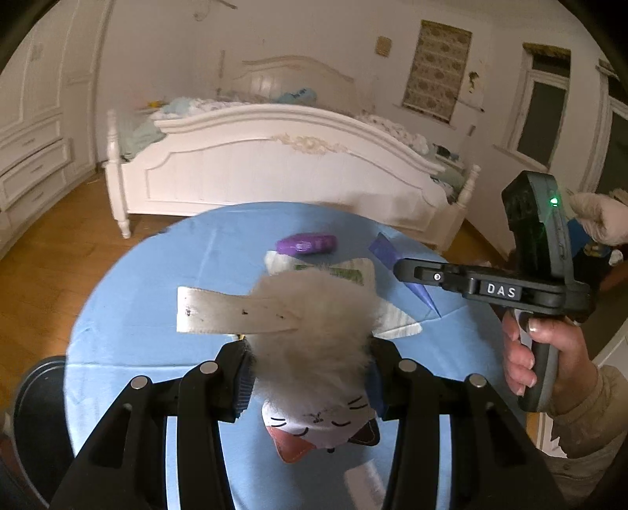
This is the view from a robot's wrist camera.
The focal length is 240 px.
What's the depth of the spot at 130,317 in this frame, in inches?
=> 7.5 inches
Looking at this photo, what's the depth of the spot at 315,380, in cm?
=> 9.1 centimeters
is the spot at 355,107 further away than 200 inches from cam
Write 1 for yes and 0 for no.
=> 0
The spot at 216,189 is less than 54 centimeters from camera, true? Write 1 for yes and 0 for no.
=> 0
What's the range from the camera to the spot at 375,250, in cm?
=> 38.3 centimeters
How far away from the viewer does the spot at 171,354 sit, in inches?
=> 7.1 inches
